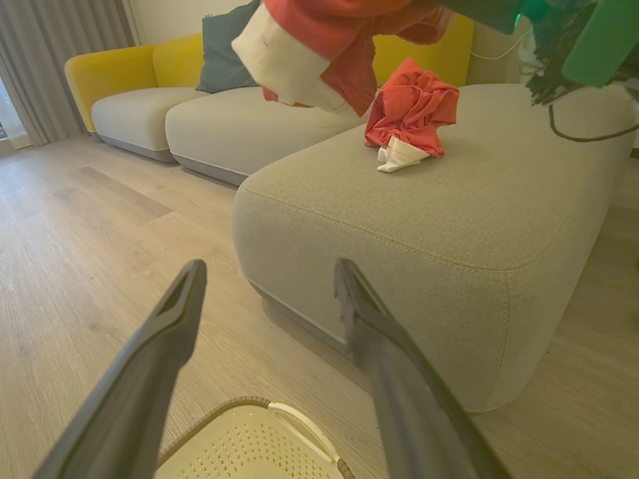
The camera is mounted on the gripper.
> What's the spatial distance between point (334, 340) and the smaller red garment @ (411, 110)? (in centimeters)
41.2 cm
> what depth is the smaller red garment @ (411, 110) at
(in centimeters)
53.6 cm
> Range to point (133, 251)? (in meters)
1.066 m
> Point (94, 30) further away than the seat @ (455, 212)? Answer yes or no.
yes
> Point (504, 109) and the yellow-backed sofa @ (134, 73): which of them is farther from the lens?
the yellow-backed sofa @ (134, 73)
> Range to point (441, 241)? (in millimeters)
416 mm
